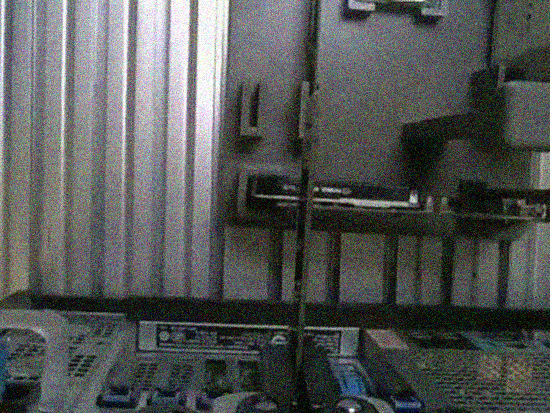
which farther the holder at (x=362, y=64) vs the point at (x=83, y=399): the holder at (x=362, y=64)
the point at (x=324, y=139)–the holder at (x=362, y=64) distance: 5.4 centimeters
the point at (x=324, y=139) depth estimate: 37.7 centimeters
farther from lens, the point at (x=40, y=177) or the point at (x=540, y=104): the point at (x=40, y=177)
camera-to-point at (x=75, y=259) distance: 37.1 centimeters
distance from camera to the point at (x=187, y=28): 37.3 centimeters
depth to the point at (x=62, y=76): 36.5 centimeters
